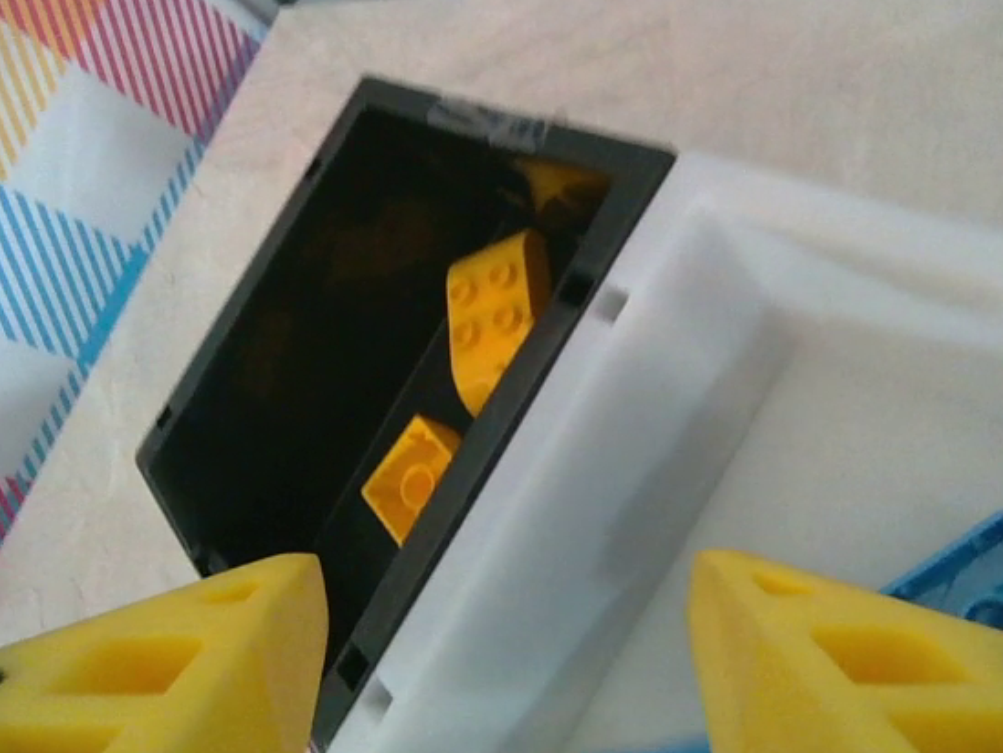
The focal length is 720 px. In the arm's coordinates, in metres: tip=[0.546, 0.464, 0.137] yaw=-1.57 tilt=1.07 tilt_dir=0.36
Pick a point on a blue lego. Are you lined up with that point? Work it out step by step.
Blue lego: pixel (994, 582)
Going straight down, the gripper lands at: (752, 645)
Error right in the image ≈ 0.054 m
Error up in the image ≈ 0.008 m
Image right, in the arm's axes = (cos(yaw), sin(yaw)) = (cos(-1.57), sin(-1.57)) = (0.001, -1.000)
Image up, in the arm's axes = (-sin(yaw), cos(yaw)) = (1.000, 0.001)
Move = error right × image right + error up × image up = 0.054 × (0.001, -1.000) + 0.008 × (1.000, 0.001) = (0.008, -0.054) m
New position = tip + move = (0.546, 0.464) + (0.008, -0.054) = (0.554, 0.410) m
Distance to move = √(0.008² + (-0.054)²) = 0.055 m
Lined up (within 0.02 m)? 0.055 ≥ 0.02, so no
